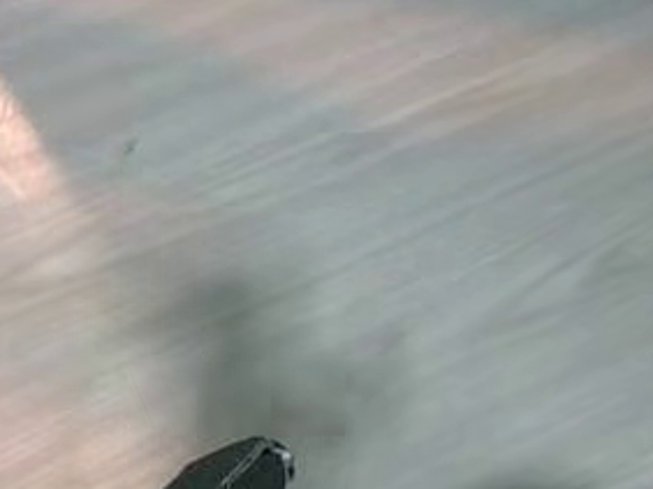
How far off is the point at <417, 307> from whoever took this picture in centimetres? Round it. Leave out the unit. 60
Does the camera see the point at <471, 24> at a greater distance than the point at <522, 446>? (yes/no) yes
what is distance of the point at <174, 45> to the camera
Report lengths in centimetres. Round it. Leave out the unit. 69
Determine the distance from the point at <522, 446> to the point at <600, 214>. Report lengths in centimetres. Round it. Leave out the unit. 17
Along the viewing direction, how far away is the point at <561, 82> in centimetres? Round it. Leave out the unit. 66
